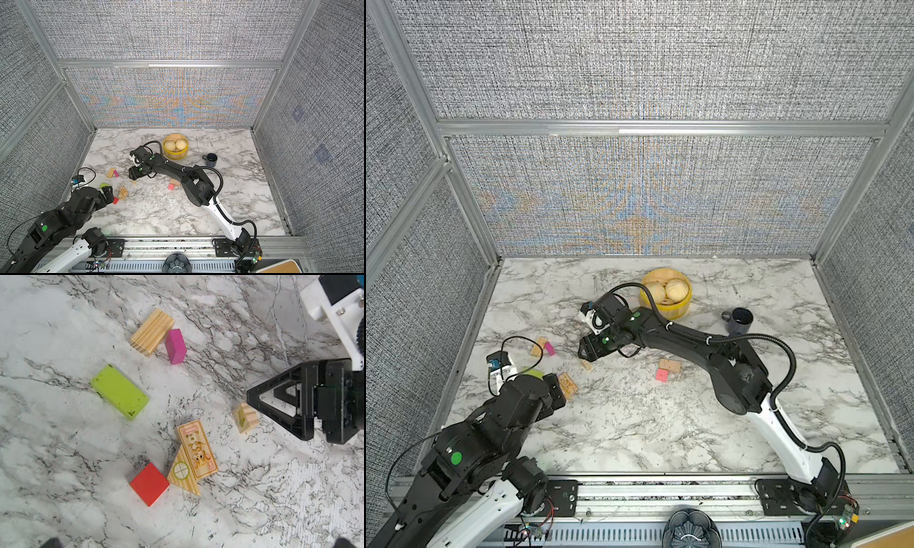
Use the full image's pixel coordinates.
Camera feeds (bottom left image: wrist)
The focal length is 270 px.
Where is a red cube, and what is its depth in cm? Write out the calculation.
Location: (149, 484)
Opposite edges: (139, 473), (160, 495)
Apparent span = sqrt((160 - 139)**2 + (495 - 473)**2) = 30 px
Physical span ~ 3.1 cm
Distance from the camera = focal length * physical span / apparent span = 270 * 3.1 / 30 = 27.9 cm
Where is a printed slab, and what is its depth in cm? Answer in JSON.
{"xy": [197, 450], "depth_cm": 30.3}
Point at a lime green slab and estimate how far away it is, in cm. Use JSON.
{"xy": [119, 392], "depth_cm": 30.1}
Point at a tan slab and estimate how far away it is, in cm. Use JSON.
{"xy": [152, 332], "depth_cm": 34.1}
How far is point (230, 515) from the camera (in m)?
0.303
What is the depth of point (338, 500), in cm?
34.4
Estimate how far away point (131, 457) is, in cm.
29.5
